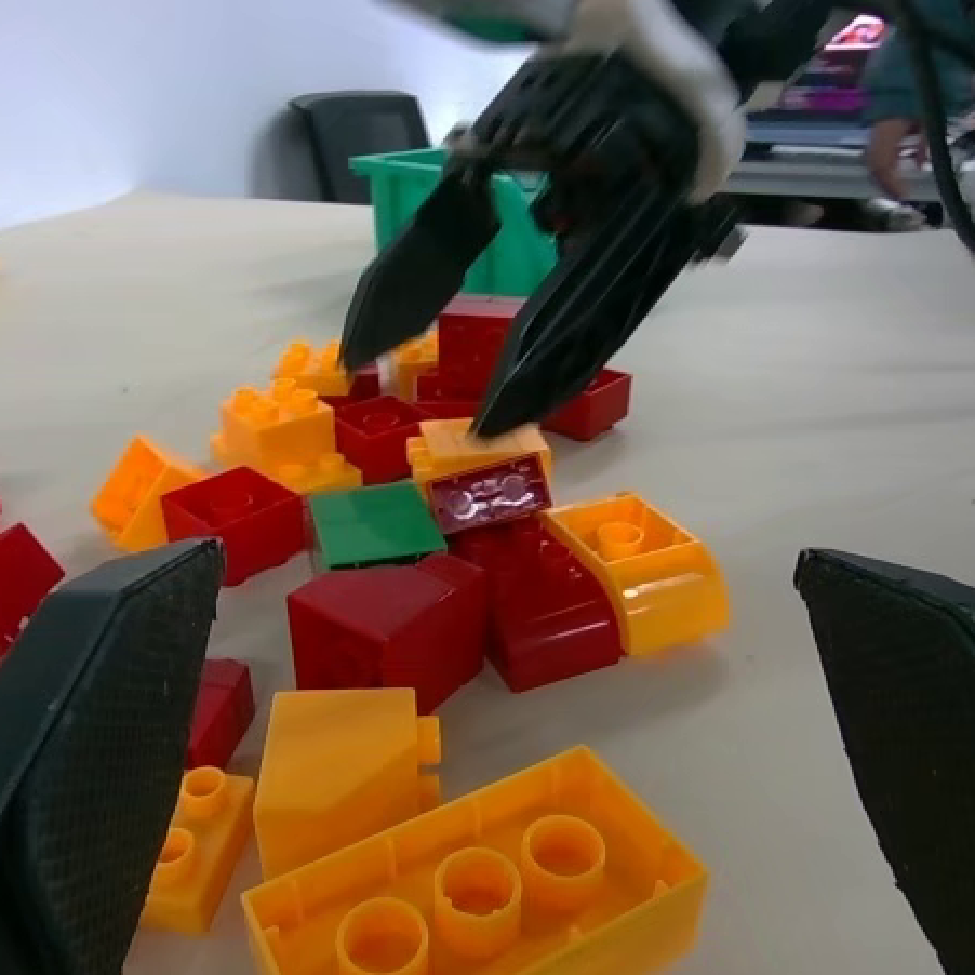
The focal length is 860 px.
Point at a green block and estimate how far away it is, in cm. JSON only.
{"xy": [368, 526], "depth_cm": 23.1}
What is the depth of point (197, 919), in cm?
15.3
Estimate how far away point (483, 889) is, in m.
0.127
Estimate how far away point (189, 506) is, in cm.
25.1
